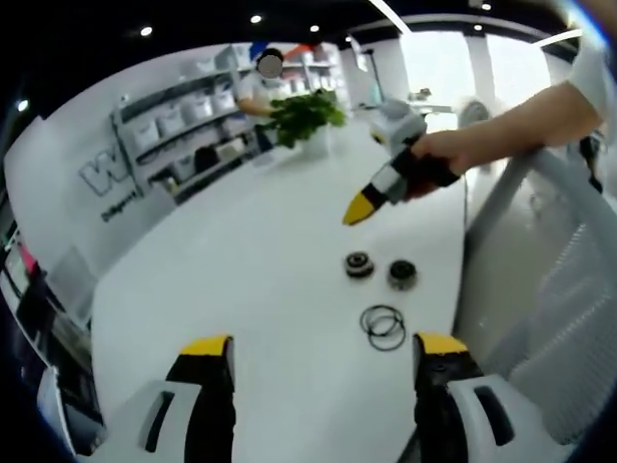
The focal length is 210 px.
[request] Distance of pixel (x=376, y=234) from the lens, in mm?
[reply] Depth: 360 millimeters.
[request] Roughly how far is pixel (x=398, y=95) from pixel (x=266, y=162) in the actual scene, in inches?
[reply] It comes to 180 inches.
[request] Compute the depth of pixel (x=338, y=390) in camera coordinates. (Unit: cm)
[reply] Roughly 17 centimeters.
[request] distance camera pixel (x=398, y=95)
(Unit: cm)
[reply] Roughly 390 centimeters.
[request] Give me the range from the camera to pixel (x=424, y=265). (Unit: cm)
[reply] I'd say 27 centimeters.
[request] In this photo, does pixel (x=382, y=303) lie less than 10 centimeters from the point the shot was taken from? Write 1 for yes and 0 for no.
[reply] 0
